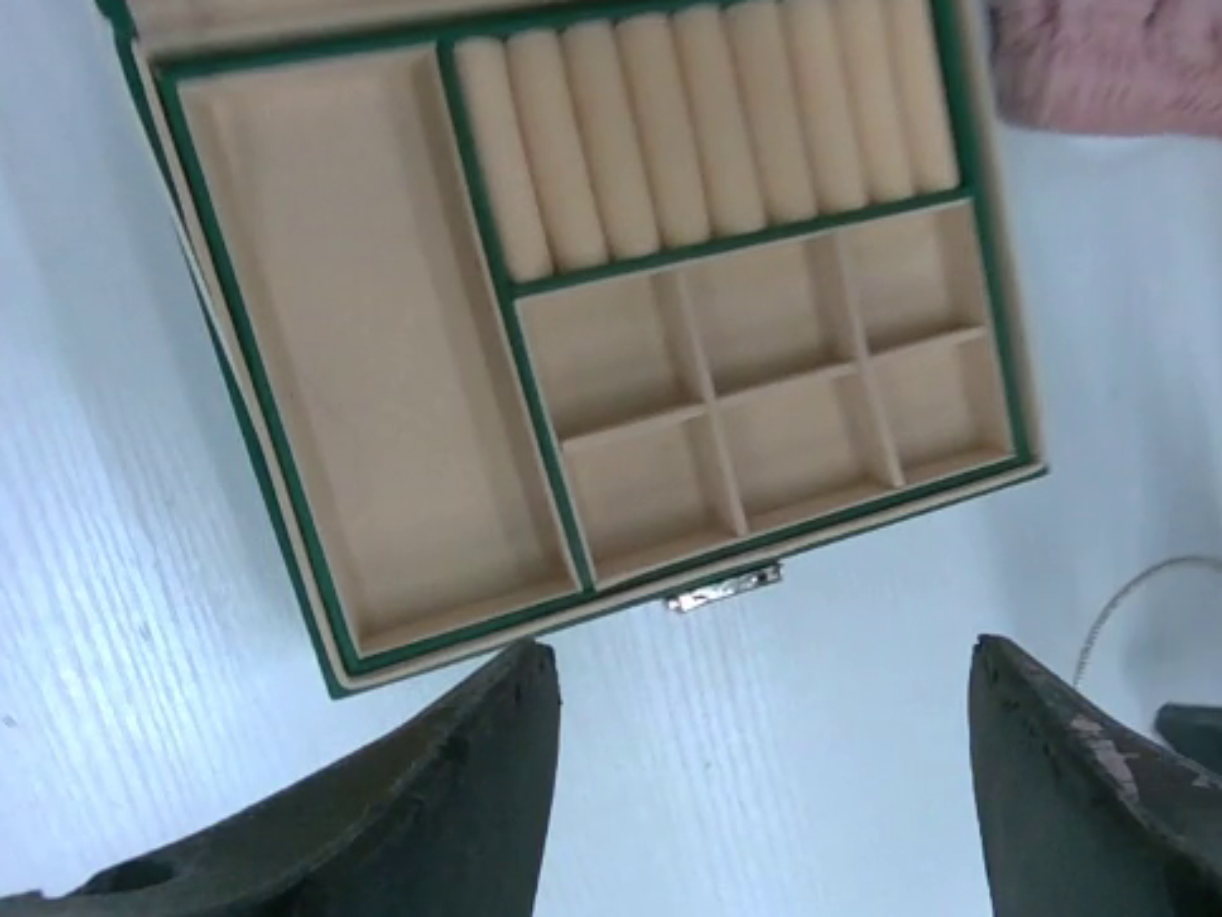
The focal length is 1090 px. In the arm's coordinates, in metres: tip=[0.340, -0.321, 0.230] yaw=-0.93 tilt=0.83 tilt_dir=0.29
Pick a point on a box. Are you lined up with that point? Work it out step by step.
Box: pixel (574, 157)
Going straight down, the gripper lands at: (559, 526)
Offset right in the picture: about 0.008 m
Offset up in the picture: about 0.099 m
Picture right, in the arm's axes = (cos(yaw), sin(yaw)) = (cos(-0.93), sin(-0.93)) = (0.598, -0.802)
Picture up, in the arm's axes = (-sin(yaw), cos(yaw)) = (0.802, 0.598)
Move = offset right * picture right + offset up * picture up = 0.008 * (0.598, -0.802) + 0.099 * (0.802, 0.598) = (0.084, 0.053) m
Target = tip + move = (0.340, -0.321) + (0.084, 0.053) = (0.424, -0.268) m
Length of the move = sqrt(0.084^2 + 0.053^2) = 0.099 m
Lined up (within 0.02 m)? 0.099 >= 0.02, so no
